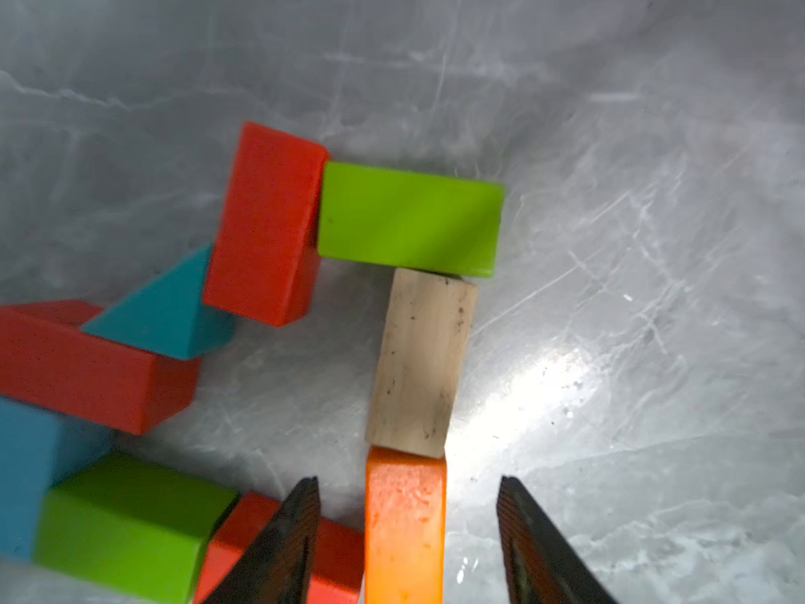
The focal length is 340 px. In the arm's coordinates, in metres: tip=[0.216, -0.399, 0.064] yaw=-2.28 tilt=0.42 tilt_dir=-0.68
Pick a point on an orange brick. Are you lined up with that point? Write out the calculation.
Orange brick: pixel (405, 479)
Going straight down, the gripper lands at: (421, 449)
Offset right in the image ≈ -0.006 m
Offset up in the image ≈ -0.010 m
Image right, in the arm's axes = (cos(yaw), sin(yaw)) = (cos(-2.28), sin(-2.28)) = (-0.651, -0.759)
Image up, in the arm's axes = (-sin(yaw), cos(yaw)) = (0.759, -0.651)
Move = offset right × image right + offset up × image up = -0.006 × (-0.651, -0.759) + (-0.010) × (0.759, -0.651) = (-0.004, 0.011) m
Target = tip + move = (0.216, -0.399) + (-0.004, 0.011) = (0.212, -0.388) m
Distance to move = √((-0.004)² + 0.011²) = 0.012 m
Lined up (within 0.02 m)? 0.012 < 0.02, so yes
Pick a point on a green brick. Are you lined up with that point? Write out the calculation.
Green brick: pixel (395, 219)
Going straight down, the gripper lands at: (421, 449)
Offset right in the image ≈ -0.008 m
Offset up in the image ≈ 0.076 m
Image right, in the arm's axes = (cos(yaw), sin(yaw)) = (cos(-2.28), sin(-2.28)) = (-0.651, -0.759)
Image up, in the arm's axes = (-sin(yaw), cos(yaw)) = (0.759, -0.651)
Move = offset right × image right + offset up × image up = -0.008 × (-0.651, -0.759) + 0.076 × (0.759, -0.651) = (0.063, -0.043) m
Target = tip + move = (0.216, -0.399) + (0.063, -0.043) = (0.279, -0.442) m
Distance to move = √(0.063² + (-0.043)²) = 0.076 m
Lined up (within 0.02 m)? 0.076 ≥ 0.02, so no
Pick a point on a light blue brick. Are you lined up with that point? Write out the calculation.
Light blue brick: pixel (39, 445)
Going straight down, the gripper lands at: (421, 449)
Offset right in the image ≈ -0.138 m
Offset up in the image ≈ 0.001 m
Image right, in the arm's axes = (cos(yaw), sin(yaw)) = (cos(-2.28), sin(-2.28)) = (-0.651, -0.759)
Image up, in the arm's axes = (-sin(yaw), cos(yaw)) = (0.759, -0.651)
Move = offset right × image right + offset up × image up = -0.138 × (-0.651, -0.759) + 0.001 × (0.759, -0.651) = (0.091, 0.104) m
Target = tip + move = (0.216, -0.399) + (0.091, 0.104) = (0.307, -0.295) m
Distance to move = √(0.091² + 0.104²) = 0.138 m
Lined up (within 0.02 m)? 0.138 ≥ 0.02, so no
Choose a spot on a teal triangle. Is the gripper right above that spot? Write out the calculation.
Teal triangle: pixel (163, 321)
Going straight down, the gripper lands at: (421, 449)
Offset right in the image ≈ -0.089 m
Offset up in the image ≈ 0.044 m
Image right, in the arm's axes = (cos(yaw), sin(yaw)) = (cos(-2.28), sin(-2.28)) = (-0.651, -0.759)
Image up, in the arm's axes = (-sin(yaw), cos(yaw)) = (0.759, -0.651)
Move = offset right × image right + offset up × image up = -0.089 × (-0.651, -0.759) + 0.044 × (0.759, -0.651) = (0.091, 0.039) m
Target = tip + move = (0.216, -0.399) + (0.091, 0.039) = (0.307, -0.360) m
Distance to move = √(0.091² + 0.039²) = 0.099 m
Lined up (within 0.02 m)? 0.099 ≥ 0.02, so no
